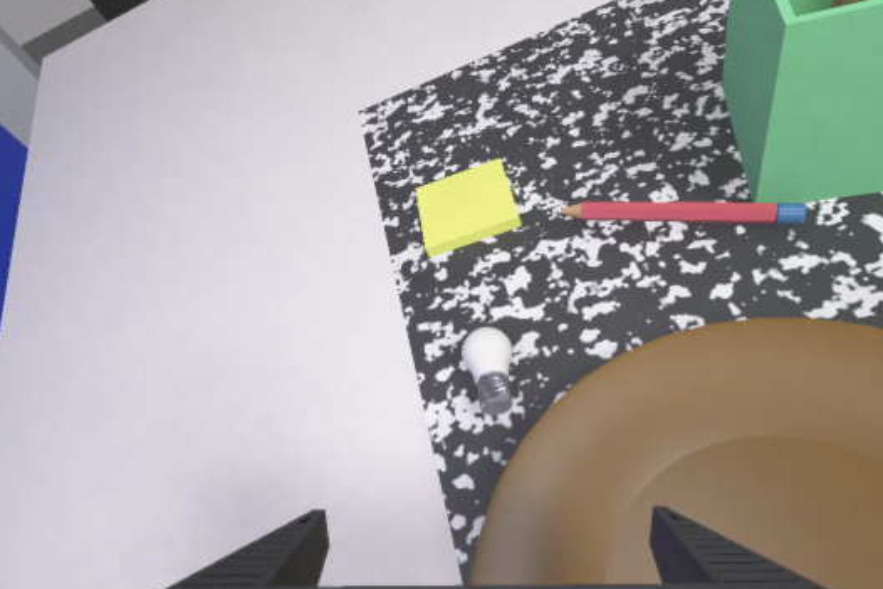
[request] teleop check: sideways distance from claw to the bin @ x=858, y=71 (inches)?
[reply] Right by 5.4 inches.
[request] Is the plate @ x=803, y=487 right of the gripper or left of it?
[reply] Right.
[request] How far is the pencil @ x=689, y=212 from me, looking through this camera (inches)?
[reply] Approx. 10.1 inches.
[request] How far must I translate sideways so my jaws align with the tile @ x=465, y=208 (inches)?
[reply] Left by 0.5 inches.
